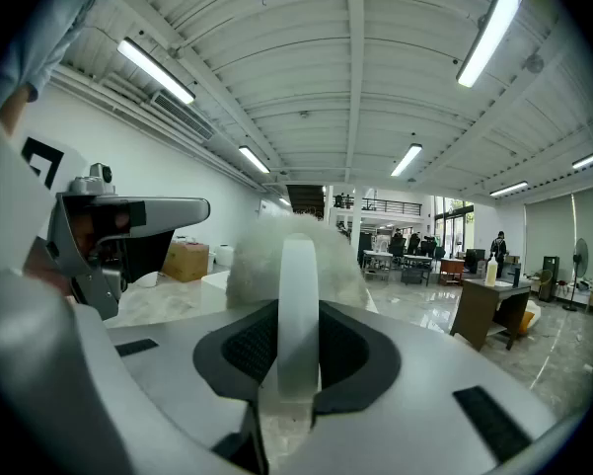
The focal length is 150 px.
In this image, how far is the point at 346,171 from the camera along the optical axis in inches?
135.14

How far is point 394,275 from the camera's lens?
3.83 m

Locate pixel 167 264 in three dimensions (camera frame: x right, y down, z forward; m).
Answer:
(-2.537, 0.552, 2.420)

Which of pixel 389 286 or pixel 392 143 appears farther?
pixel 389 286

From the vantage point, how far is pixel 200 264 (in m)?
2.64

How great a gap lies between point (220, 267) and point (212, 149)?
119.38 inches

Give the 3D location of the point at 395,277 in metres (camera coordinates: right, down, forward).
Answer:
(2.844, 1.202, 3.819)

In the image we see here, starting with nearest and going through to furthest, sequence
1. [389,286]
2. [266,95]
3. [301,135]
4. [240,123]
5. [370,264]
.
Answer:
1. [266,95]
2. [240,123]
3. [301,135]
4. [389,286]
5. [370,264]

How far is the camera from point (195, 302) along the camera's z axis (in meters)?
1.79

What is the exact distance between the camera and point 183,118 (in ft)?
5.70

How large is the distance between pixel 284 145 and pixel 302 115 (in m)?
1.08

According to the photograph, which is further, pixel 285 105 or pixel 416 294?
pixel 416 294

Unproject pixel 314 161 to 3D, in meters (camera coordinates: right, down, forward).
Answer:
(0.447, -1.926, 3.515)

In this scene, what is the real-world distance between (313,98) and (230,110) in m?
1.22

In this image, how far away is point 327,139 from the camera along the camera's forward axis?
99.89 inches

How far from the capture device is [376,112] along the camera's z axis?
158.2 cm

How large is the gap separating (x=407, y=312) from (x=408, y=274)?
2140 millimetres

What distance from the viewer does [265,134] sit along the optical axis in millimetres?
2553

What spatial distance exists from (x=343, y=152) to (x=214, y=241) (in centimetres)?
404.6

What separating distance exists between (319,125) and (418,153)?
2.08m

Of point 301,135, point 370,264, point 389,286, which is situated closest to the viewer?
point 301,135

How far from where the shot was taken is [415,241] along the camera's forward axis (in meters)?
3.97

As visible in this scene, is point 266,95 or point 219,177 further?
point 219,177
